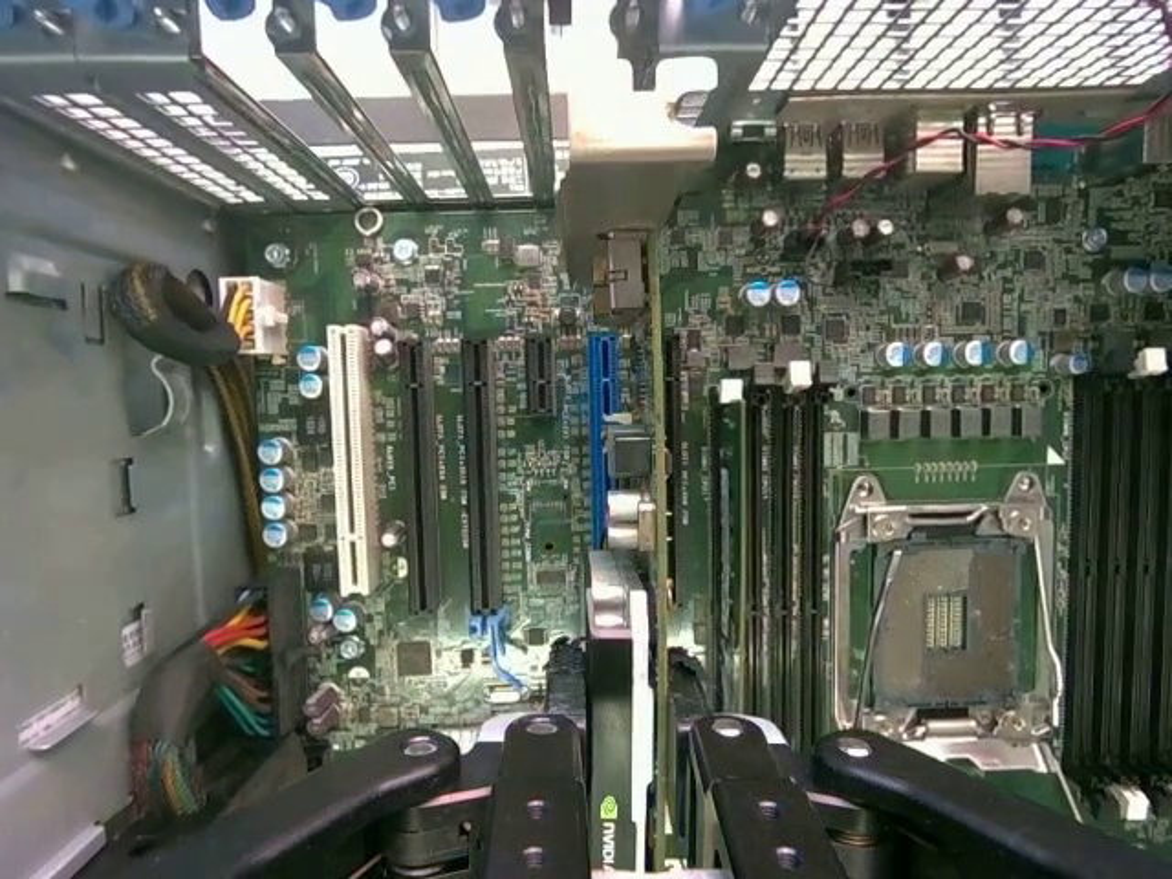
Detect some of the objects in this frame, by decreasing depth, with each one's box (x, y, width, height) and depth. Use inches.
1. black pcie slot: [771, 388, 31, 348], 9.7 in
2. black pcie slot: [399, 341, 42, 272], 9.4 in
3. green computer motherboard: [240, 161, 932, 692], 9.4 in
4. black pcie slot: [665, 335, 20, 266], 9.2 in
5. blue silver capacitor: [996, 339, 37, 29], 9.2 in
6. blue silver capacitor: [262, 522, 35, 27], 9.2 in
7. blue silver capacitor: [260, 493, 33, 29], 9.2 in
8. blue silver capacitor: [952, 341, 37, 27], 9.1 in
9. blue pcie slot: [588, 333, 33, 216], 9.1 in
10. blue silver capacitor: [258, 467, 37, 27], 9.1 in
11. blue silver capacitor: [914, 341, 31, 27], 9.1 in
12. blue silver capacitor: [875, 341, 37, 27], 9.1 in
13. blue silver capacitor: [256, 438, 37, 29], 9.1 in
14. black pcie slot: [461, 341, 43, 271], 9.1 in
15. blue silver capacitor: [298, 372, 28, 27], 9.1 in
16. blue silver capacitor: [295, 344, 33, 28], 9.0 in
17. blue silver capacitor: [773, 278, 29, 30], 9.0 in
18. black ram slot: [524, 335, 33, 81], 9.0 in
19. white pci slot: [328, 326, 51, 269], 8.8 in
20. multicolored cable bundle: [203, 602, 70, 136], 8.3 in

